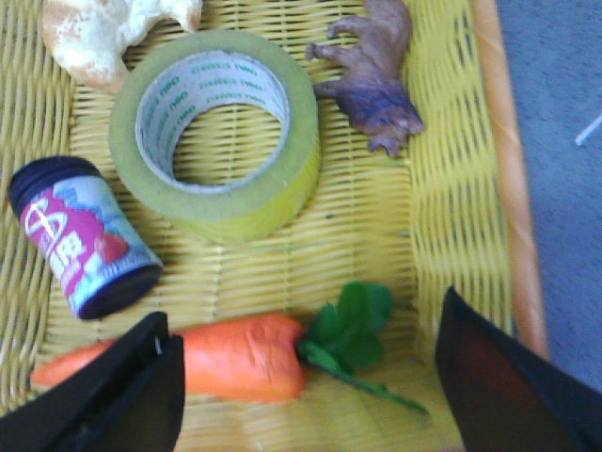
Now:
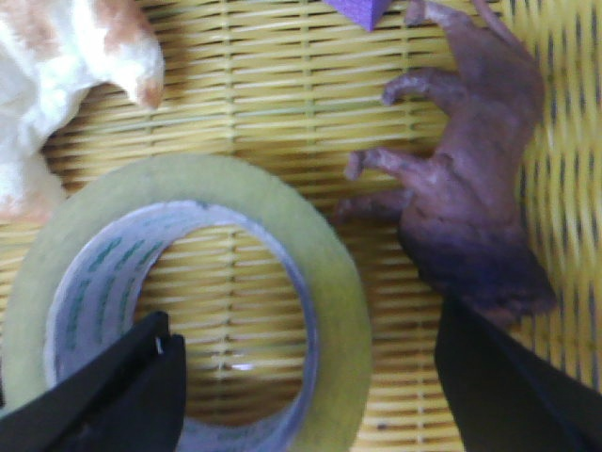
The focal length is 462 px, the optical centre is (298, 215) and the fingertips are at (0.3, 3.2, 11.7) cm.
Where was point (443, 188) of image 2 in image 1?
[357, 60]
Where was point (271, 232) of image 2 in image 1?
[264, 63]
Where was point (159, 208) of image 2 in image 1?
[203, 55]
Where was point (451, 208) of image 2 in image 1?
[362, 69]
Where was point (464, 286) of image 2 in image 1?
[370, 112]
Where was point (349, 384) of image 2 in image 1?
[305, 129]
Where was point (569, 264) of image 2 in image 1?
[429, 105]
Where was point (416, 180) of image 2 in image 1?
[343, 58]
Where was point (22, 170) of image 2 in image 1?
[114, 57]
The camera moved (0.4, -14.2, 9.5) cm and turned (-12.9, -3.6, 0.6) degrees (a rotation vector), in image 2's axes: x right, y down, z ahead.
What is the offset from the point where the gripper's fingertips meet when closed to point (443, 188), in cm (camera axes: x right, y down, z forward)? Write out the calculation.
In image 1: (357, 60)
Lens distortion: small
With the camera's turn undone = (357, 60) rotated by (12.9, 3.6, -0.6) degrees = (393, -71)
Parallax in y = -71 - 188 = -259 px
Pixels from centre = -71 - 215 = -286 px
Depth = (focal length × move down - pixels from centre × move ahead) / parallax = (462 × (-14.2) - (-286) × 9.5) / (-259) = (-6560.4 - (-2717)) / (-259) = -3843.4 / (-259) = 14.8 cm
Right of the camera = (x - centre x) × depth / focal length = (443 - 298) × 14.8 / 462 = 4.6 cm
Down from the camera = (y - centre y) × depth / focal length = (188 - 215) × 14.8 / 462 = -0.9 cm
From the fingertips = (right, down, depth) - fingertips = (4.6, -0.9, 14.8) - (0.3, 3.2, 11.7) = (4.3, -4.1, 3.1) cm
Between the fingers? no
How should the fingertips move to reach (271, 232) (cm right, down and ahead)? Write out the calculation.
In image 1: (264, 63)
Lens distortion: small
With the camera's turn undone = (264, 63) rotated by (12.9, 3.6, -0.6) degrees = (289, -63)
Parallax in y = -63 - 232 = -295 px
Pixels from centre = -63 - 215 = -278 px
Depth = (focal length × move down - pixels from centre × move ahead) / parallax = (462 × (-14.2) - (-278) × 9.5) / (-295) = (-6560.4 - (-2641)) / (-295) = -3919.4 / (-295) = 13.3 cm
Right of the camera = (x - centre x) × depth / focal length = (271 - 298) × 13.3 / 462 = -0.8 cm
Down from the camera = (y - centre y) × depth / focal length = (232 - 215) × 13.3 / 462 = 0.5 cm
From the fingertips = (right, down, depth) - fingertips = (-0.8, 0.5, 13.3) - (0.3, 3.2, 11.7) = (-1.1, -2.7, 1.6) cm
Between the fingers? no
